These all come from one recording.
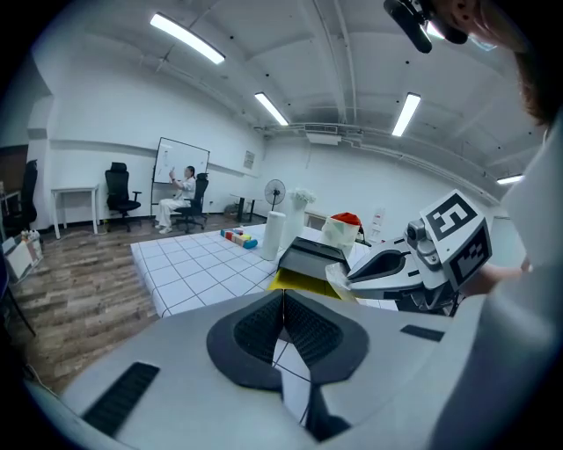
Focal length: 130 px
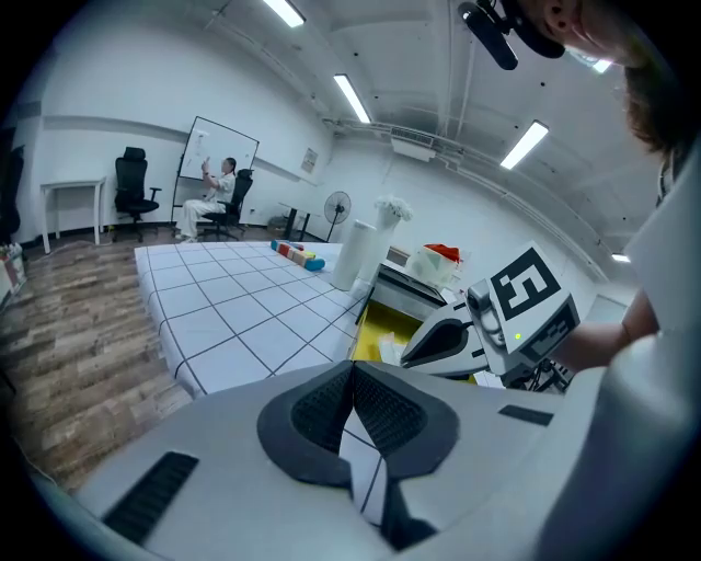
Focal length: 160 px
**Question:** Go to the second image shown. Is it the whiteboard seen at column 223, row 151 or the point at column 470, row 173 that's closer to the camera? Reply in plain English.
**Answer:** Looks like the whiteboard seen at column 223, row 151.

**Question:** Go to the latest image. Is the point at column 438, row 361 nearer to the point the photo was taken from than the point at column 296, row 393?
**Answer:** no

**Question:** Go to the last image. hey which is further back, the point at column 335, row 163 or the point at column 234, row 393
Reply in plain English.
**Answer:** Farther: the point at column 335, row 163

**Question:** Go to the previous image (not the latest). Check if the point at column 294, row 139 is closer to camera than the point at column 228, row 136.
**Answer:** no

